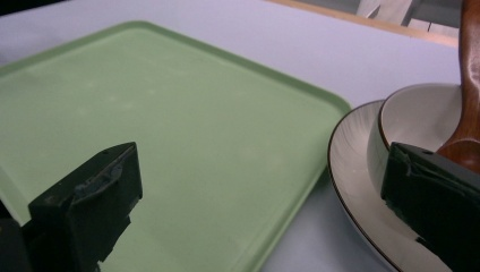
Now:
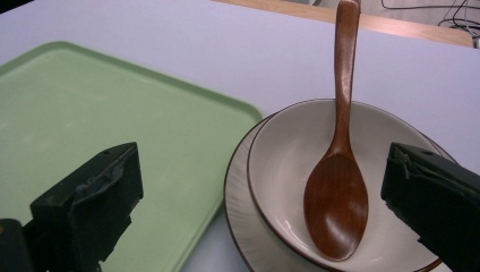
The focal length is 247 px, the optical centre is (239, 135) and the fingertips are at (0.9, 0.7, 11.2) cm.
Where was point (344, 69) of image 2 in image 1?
[471, 56]
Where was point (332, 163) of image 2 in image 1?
[458, 149]
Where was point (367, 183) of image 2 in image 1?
out of view
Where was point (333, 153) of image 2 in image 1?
[460, 139]
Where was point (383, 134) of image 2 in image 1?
out of view
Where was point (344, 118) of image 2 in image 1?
[473, 103]
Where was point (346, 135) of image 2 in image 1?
[477, 120]
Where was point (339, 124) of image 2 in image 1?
[466, 108]
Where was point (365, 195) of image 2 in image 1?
out of view
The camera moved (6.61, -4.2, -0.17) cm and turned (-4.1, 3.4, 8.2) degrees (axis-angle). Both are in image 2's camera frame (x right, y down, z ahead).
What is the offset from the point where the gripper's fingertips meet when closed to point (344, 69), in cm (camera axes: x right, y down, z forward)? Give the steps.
In image 1: (471, 56)
Lens distortion: small
Without the rotation = (471, 56) rotated by (4.1, -3.4, -8.2) degrees = (437, 10)
Shift in x = 437 − 344 = 93 px
Pixels from centre = 437 − 239 = 198 px
Depth = (focal length × move right − pixels from centre × move ahead) / shift = (247 × 6.61 − 198 × (-0.17)) / 93 = (1632.67 − (-33.66)) / 93 = 1666.33 / 93 = 17.9 cm
Right of the camera = (x − centre x) × depth / focal length = (344 − 239) × 17.9 / 247 = 7.6 cm
Down from the camera = (y − centre y) × depth / focal length = (69 − 135) × 17.9 / 247 = -4.8 cm
Offset = (right, down, depth) − fingertips = (7.6, -4.8, 17.9) − (0.9, 0.7, 11.2) = (6.7, -5.5, 6.7) cm
Between the fingers? no
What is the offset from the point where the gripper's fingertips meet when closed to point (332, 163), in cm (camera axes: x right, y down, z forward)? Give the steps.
In image 1: (458, 149)
Lens distortion: small
Without the rotation = (458, 149) rotated by (4.1, -3.4, -8.2) degrees = (432, 102)
Shift in x = 432 − 332 = 100 px
Pixels from centre = 432 − 239 = 193 px
Depth = (focal length × move right − pixels from centre × move ahead) / shift = (247 × 6.61 − 193 × (-0.17)) / 100 = (1632.67 − (-32.81)) / 100 = 1665.48 / 100 = 16.7 cm
Right of the camera = (x − centre x) × depth / focal length = (332 − 239) × 16.7 / 247 = 6.3 cm
Down from the camera = (y − centre y) × depth / focal length = (163 − 135) × 16.7 / 247 = 1.9 cm
Offset = (right, down, depth) − fingertips = (6.3, 1.9, 16.7) − (0.9, 0.7, 11.2) = (5.4, 1.2, 5.5) cm
Between the fingers? no
